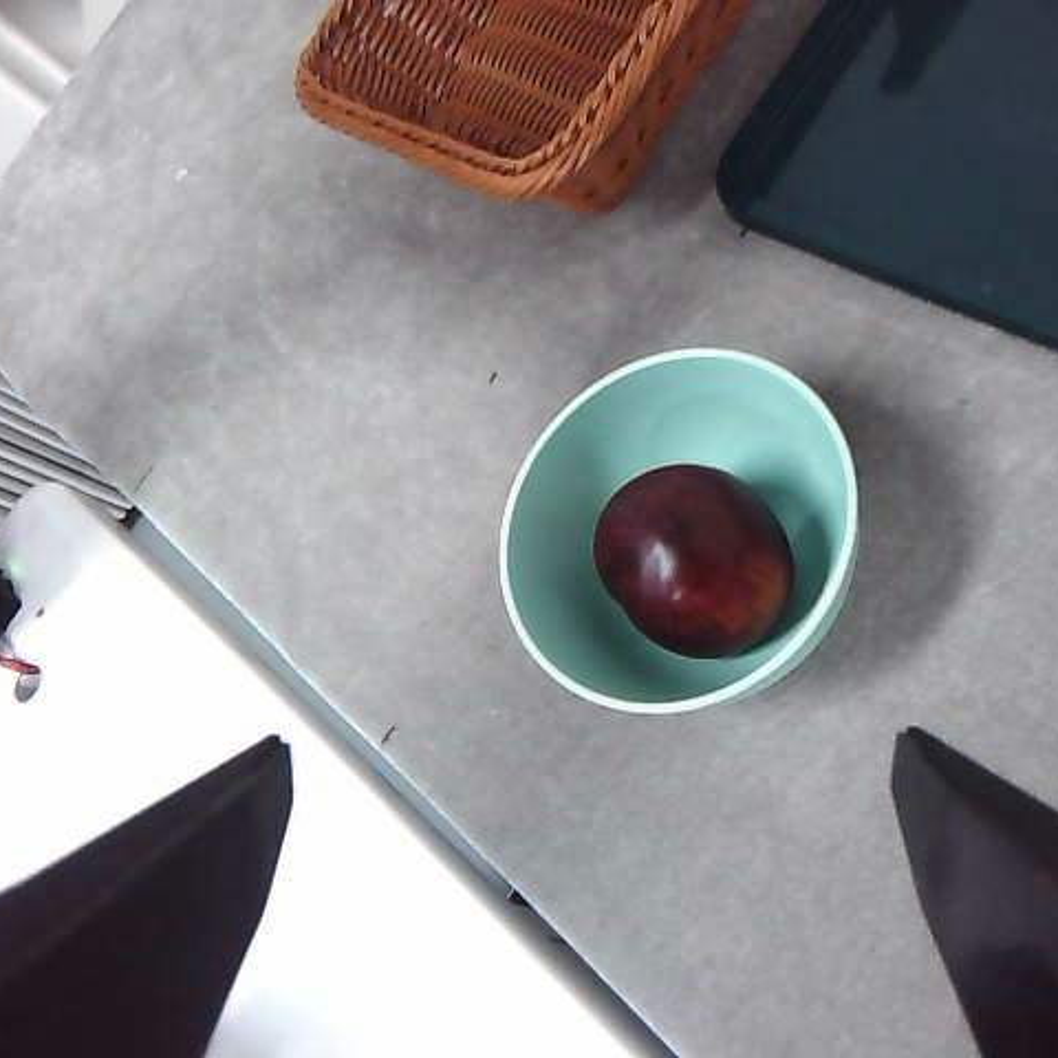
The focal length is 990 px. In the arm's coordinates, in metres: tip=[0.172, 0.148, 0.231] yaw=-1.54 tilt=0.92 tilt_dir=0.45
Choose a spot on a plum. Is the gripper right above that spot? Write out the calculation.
Plum: at (693, 558)
Going straight down, the gripper lands at: (931, 904)
Offset right in the image ≈ -0.044 m
Offset up in the image ≈ 0.093 m
Image right, in the arm's axes = (cos(yaw), sin(yaw)) = (cos(-1.54), sin(-1.54)) = (0.031, -1.000)
Image up, in the arm's axes = (-sin(yaw), cos(yaw)) = (1.000, 0.031)
Move = offset right × image right + offset up × image up = -0.044 × (0.031, -1.000) + 0.093 × (1.000, 0.031) = (0.092, 0.047) m
Target = tip + move = (0.172, 0.148) + (0.092, 0.047) = (0.264, 0.195) m
Length of the move = √(0.092² + 0.047²) = 0.103 m
Lined up (within 0.02 m)? 0.103 ≥ 0.02, so no
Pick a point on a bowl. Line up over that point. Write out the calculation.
Bowl: at (587, 452)
Going straight down, the gripper lands at: (931, 904)
Offset right in the image ≈ -0.089 m
Offset up in the image ≈ 0.151 m
Image right, in the arm's axes = (cos(yaw), sin(yaw)) = (cos(-1.54), sin(-1.54)) = (0.031, -1.000)
Image up, in the arm's axes = (-sin(yaw), cos(yaw)) = (1.000, 0.031)
Move = offset right × image right + offset up × image up = -0.089 × (0.031, -1.000) + 0.151 × (1.000, 0.031) = (0.148, 0.094) m
Target = tip + move = (0.172, 0.148) + (0.148, 0.094) = (0.320, 0.242) m
Length of the move = √(0.148² + 0.094²) = 0.175 m
Lined up before the move (within 0.02 m)? 0.175 ≥ 0.02, so no
